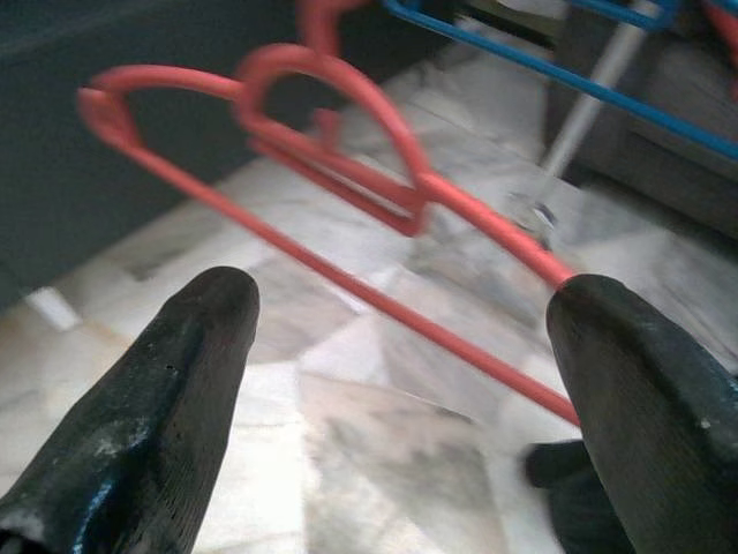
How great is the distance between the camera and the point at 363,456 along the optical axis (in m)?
0.783

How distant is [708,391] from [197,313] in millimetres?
76

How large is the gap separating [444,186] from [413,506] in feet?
2.308

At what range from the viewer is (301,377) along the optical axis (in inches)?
34.15

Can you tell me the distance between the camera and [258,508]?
0.733m

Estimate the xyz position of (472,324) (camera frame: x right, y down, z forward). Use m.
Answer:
(0.209, 0.093, 0.936)

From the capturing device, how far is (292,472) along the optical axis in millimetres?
767

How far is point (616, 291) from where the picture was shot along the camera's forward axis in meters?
0.088

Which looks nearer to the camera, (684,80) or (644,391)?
(644,391)

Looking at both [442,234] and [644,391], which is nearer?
[644,391]

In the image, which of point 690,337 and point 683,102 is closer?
point 690,337

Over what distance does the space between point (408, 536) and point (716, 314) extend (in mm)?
765

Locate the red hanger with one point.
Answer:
(347, 174)

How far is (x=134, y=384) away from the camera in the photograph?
0.061m

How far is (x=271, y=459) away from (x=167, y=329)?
0.779m

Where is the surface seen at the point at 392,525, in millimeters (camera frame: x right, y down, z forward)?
(37, 386, 719)

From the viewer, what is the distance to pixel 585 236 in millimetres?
1074

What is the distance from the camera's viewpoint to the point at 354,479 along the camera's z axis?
0.761 meters
